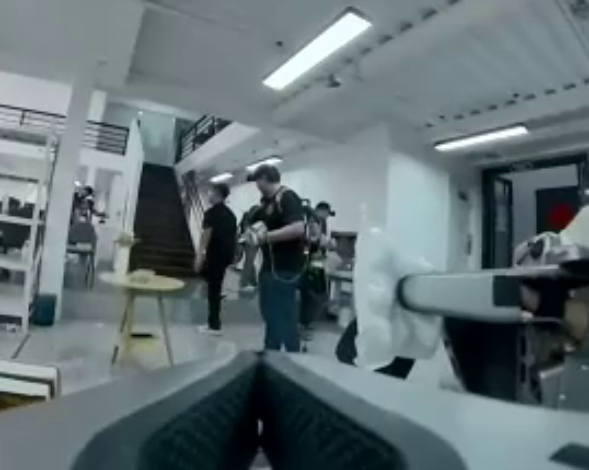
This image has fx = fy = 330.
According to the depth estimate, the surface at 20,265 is 237 cm from the camera.
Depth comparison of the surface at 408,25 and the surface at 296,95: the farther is the surface at 296,95.
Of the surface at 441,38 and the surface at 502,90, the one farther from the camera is the surface at 502,90.
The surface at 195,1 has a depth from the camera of 212 cm.
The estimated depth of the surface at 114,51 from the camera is 263 cm.
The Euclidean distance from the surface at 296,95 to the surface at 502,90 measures 242 cm.
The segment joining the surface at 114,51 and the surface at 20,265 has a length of 224 cm.
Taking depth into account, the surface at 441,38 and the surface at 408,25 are 29 cm apart.
